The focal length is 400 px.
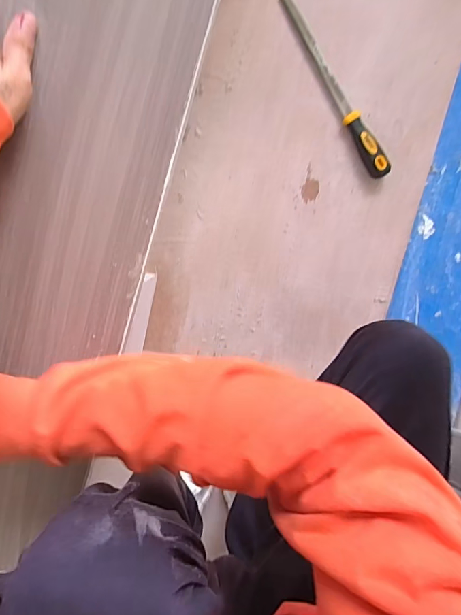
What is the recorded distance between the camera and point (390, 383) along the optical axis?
0.369m

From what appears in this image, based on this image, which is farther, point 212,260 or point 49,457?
point 212,260

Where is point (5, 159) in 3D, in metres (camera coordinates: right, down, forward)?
(-0.180, -0.118, 0.311)

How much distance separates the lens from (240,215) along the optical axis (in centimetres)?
62.0

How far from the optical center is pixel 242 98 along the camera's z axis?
0.596 metres

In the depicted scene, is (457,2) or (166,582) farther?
(457,2)

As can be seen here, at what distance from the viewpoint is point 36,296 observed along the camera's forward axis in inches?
12.88

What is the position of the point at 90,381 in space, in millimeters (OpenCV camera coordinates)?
(-97, 51, 273)

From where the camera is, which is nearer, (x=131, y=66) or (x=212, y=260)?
(x=131, y=66)

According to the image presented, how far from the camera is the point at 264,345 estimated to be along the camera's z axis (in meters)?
0.657

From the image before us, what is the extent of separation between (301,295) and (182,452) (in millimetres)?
437

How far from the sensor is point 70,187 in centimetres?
31.7

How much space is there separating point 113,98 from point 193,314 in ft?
1.240

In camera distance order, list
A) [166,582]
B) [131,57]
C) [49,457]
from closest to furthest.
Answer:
[166,582] → [49,457] → [131,57]

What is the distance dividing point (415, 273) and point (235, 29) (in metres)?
0.484

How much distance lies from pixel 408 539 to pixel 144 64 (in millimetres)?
356

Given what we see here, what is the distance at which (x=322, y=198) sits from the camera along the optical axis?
0.633 m

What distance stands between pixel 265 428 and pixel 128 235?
0.188 m

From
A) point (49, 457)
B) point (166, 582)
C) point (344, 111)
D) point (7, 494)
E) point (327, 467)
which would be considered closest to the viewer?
point (166, 582)

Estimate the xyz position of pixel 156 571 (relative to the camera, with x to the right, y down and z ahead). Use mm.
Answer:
(-37, 133, 204)

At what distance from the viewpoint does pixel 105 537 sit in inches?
8.28

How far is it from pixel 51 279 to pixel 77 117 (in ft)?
0.432

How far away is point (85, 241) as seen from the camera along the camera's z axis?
12.67 inches
